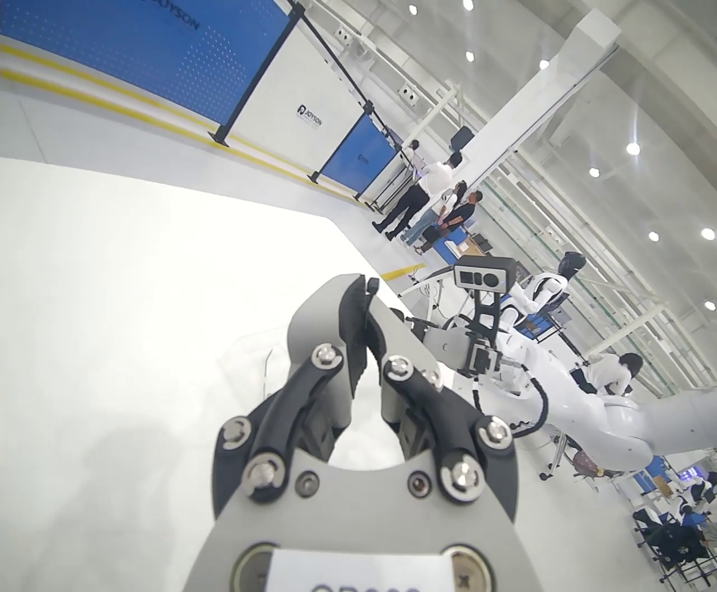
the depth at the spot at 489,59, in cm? 387.3 cm
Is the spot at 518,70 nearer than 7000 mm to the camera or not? Yes
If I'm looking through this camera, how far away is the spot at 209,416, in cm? 23.0 cm
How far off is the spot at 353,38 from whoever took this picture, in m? 4.743 m
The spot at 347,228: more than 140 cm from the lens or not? Yes
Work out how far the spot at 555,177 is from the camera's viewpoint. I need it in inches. 182.8 in
